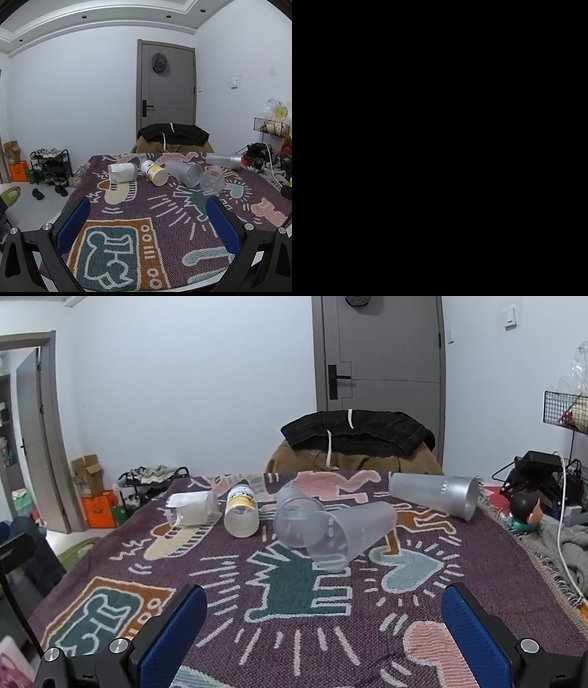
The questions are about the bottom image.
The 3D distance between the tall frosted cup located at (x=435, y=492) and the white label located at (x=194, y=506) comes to 47.9 cm.
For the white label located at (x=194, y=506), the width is 7.0 cm.
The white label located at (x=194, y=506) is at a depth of 51.9 cm.
